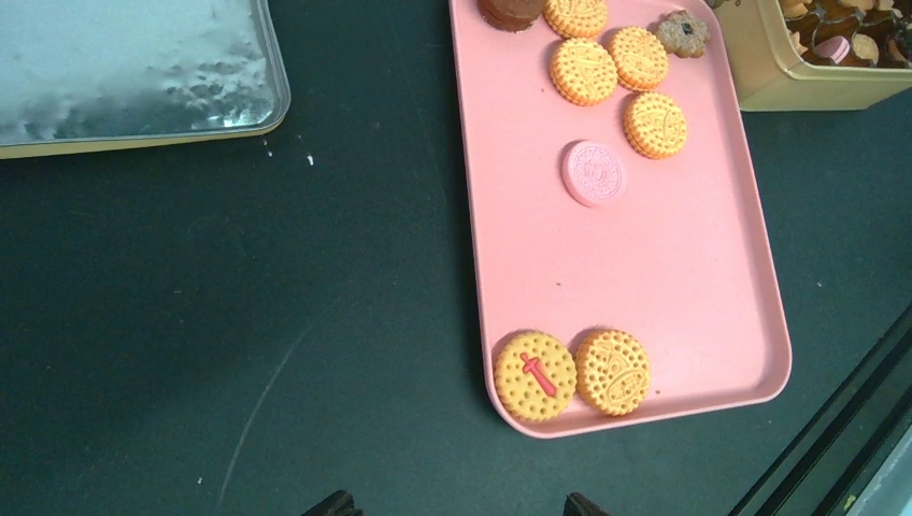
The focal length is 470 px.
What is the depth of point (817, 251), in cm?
35.9
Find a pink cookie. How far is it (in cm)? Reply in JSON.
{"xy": [594, 172], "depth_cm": 29.8}
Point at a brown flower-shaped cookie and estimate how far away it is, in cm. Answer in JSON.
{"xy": [682, 31], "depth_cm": 34.4}
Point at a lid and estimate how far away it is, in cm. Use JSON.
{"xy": [162, 69], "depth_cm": 23.2}
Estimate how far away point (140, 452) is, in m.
0.202
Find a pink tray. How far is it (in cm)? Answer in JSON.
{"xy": [651, 266], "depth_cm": 30.3}
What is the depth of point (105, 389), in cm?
20.2
